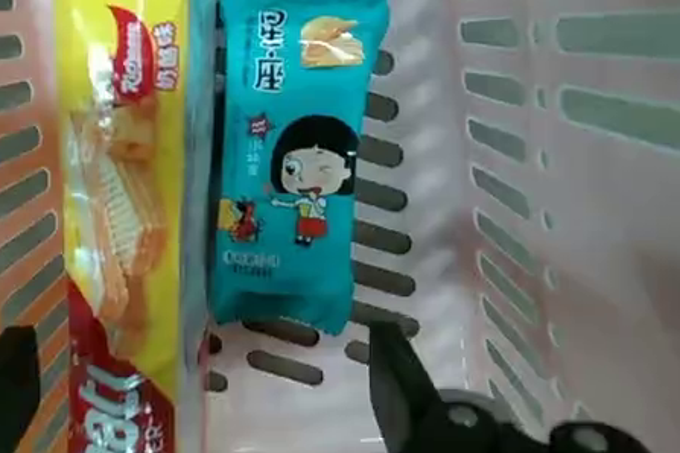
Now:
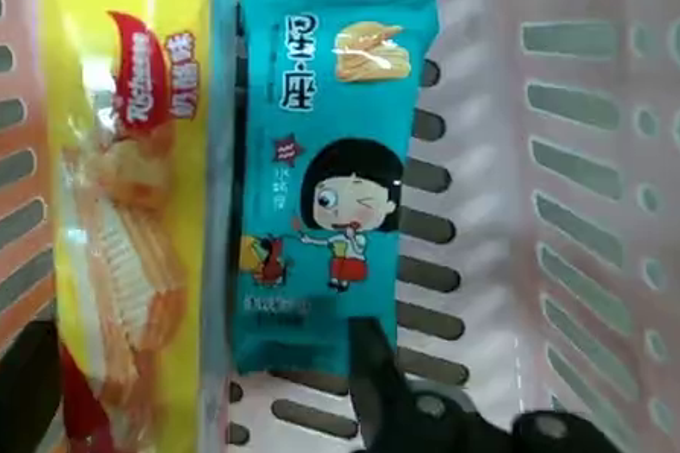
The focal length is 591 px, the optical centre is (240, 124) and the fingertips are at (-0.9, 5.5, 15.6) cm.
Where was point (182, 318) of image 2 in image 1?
[164, 250]
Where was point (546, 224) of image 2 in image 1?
[480, 190]
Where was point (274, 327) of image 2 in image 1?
[247, 279]
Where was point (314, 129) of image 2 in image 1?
[282, 108]
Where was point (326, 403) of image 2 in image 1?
[295, 353]
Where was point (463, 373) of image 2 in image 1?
[414, 326]
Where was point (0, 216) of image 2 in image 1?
[14, 181]
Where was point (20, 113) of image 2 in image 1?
[28, 94]
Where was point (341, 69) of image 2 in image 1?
[305, 56]
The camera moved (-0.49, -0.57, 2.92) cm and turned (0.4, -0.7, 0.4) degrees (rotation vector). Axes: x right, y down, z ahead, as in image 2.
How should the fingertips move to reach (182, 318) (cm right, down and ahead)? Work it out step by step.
Match in image 1: (164, 250)
Lens distortion: small
Corrected for the turn = (164, 250) rotated by (-0.4, 0.7, -0.4) degrees = (172, 255)
Disparity in y = 255 − 318 = -63 px
Pixels from centre = 255 − 124 = 131 px
Depth = (focal length × move down − pixels from centre × move ahead) ÷ disparity = (591 × (-0.57) − 131 × 2.92) ÷ (-63) = (-336.87 − 382.52) ÷ (-63) = -719.39 ÷ (-63) = 11.4 cm
Right of the camera = (x − centre x) × depth ÷ focal length = (182 − 240) × 11.4 ÷ 591 = -1.1 cm
Down from the camera = (y − centre y) × depth ÷ focal length = (318 − 124) × 11.4 ÷ 591 = 3.7 cm
Offset = (right, down, depth) − fingertips = (-1.1, 3.7, 11.4) − (-0.9, 5.5, 15.6) = (-0.2, -1.8, -4.2) cm
Would the fingertips close on that exact spot? no
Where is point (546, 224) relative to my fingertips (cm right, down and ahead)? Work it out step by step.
Match in image 1: (480, 190)
Lens distortion: small
Corrected for the turn = (480, 190) rotated by (-0.4, 0.7, -0.4) degrees = (489, 193)
Disparity in x = 489 − 546 = -57 px
Pixels from centre = 489 − 240 = 249 px
Depth = (focal length × move right − pixels from centre × move ahead) ÷ disparity = (591 × (-0.49) − 249 × 2.92) ÷ (-57) = (-289.59 − 727.08) ÷ (-57) = -1016.67 ÷ (-57) = 17.8 cm
Right of the camera = (x − centre x) × depth ÷ focal length = (546 − 240) × 17.8 ÷ 591 = 9.2 cm
Down from the camera = (y − centre y) × depth ÷ focal length = (224 − 124) × 17.8 ÷ 591 = 3.0 cm
Offset = (right, down, depth) − fingertips = (9.2, 3.0, 17.8) − (-0.9, 5.5, 15.6) = (10.1, -2.5, 2.2) cm
Would the fingertips close on that exact spot? no
